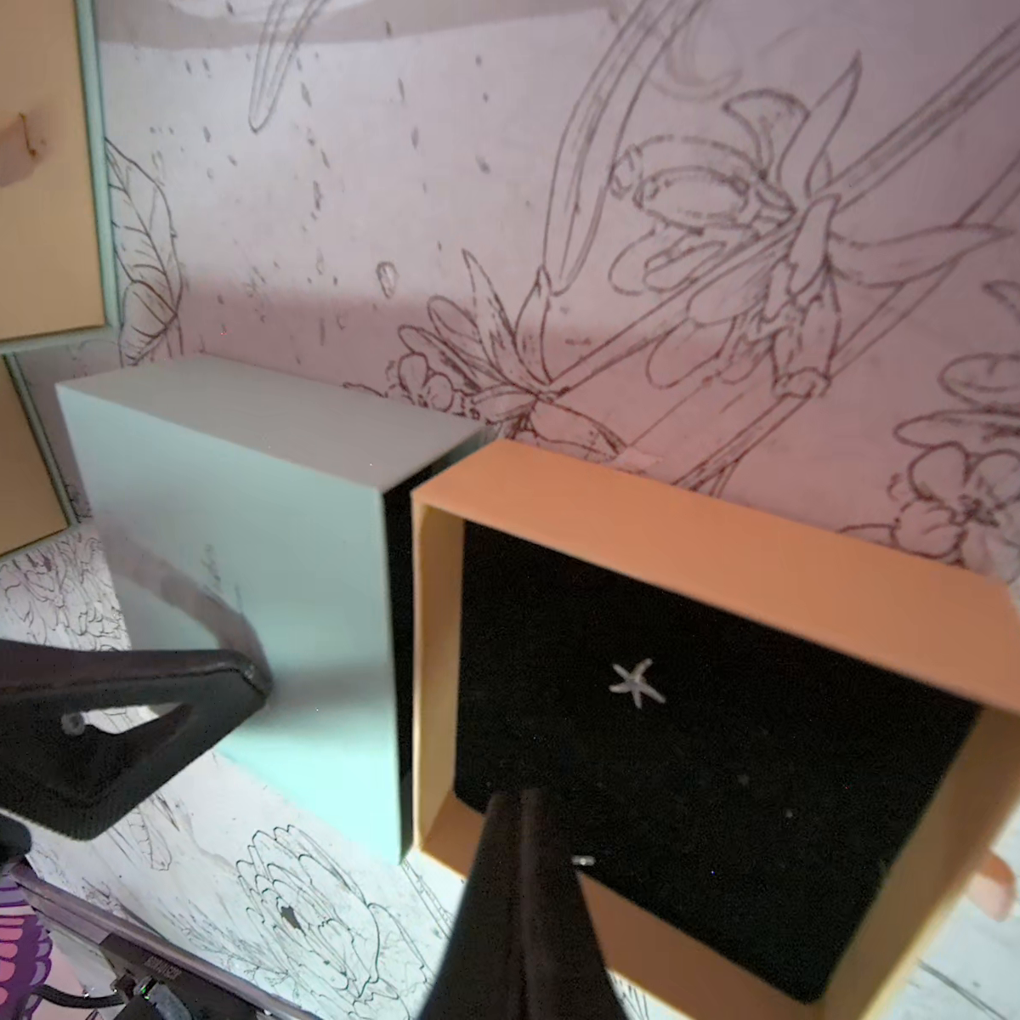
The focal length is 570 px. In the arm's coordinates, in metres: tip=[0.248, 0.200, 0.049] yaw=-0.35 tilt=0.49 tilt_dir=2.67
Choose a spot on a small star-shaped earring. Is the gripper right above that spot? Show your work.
Small star-shaped earring: at (631, 685)
Spot straight below the gripper: (574, 736)
Error right in the picture ≈ 0.010 m
Error up in the picture ≈ 0.015 m
Picture right, in the arm's axes = (cos(yaw), sin(yaw)) = (cos(-0.35), sin(-0.35)) = (0.939, -0.343)
Picture up, in the arm's axes = (-sin(yaw), cos(yaw)) = (0.343, 0.939)
Move = error right × picture right + error up × picture up = 0.010 × (0.939, -0.343) + 0.015 × (0.343, 0.939) = (0.015, 0.011) m
Target = tip + move = (0.248, 0.200) + (0.015, 0.011) = (0.263, 0.211) m
Distance to move = √(0.015² + 0.011²) = 0.019 m
Lined up (within 0.02 m)? 0.019 < 0.02, so yes
